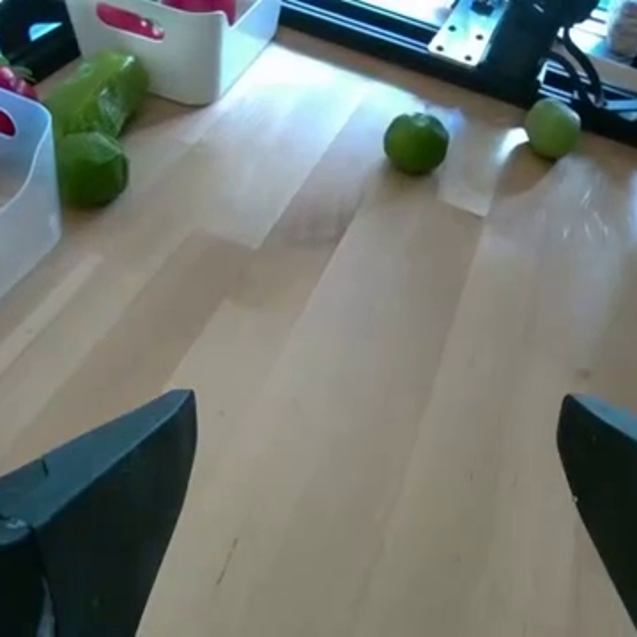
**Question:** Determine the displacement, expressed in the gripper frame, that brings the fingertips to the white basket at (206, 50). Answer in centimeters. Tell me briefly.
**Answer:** 10.4 centimetres left, 10.5 centimetres up and 39.5 centimetres forward to get there.

